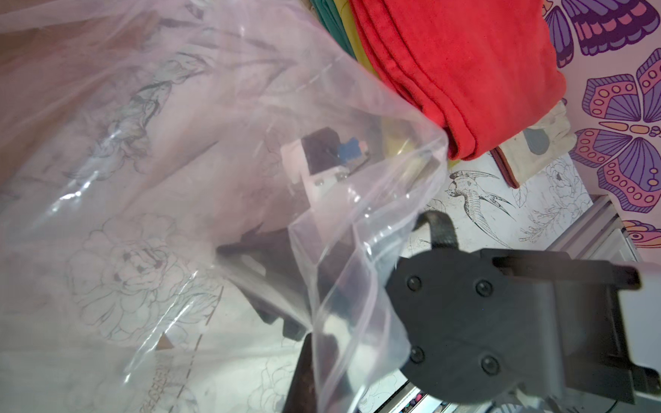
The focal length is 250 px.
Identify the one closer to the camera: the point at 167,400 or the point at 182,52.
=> The point at 167,400
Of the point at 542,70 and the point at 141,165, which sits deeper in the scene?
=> The point at 542,70
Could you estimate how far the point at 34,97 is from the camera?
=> About 235 mm
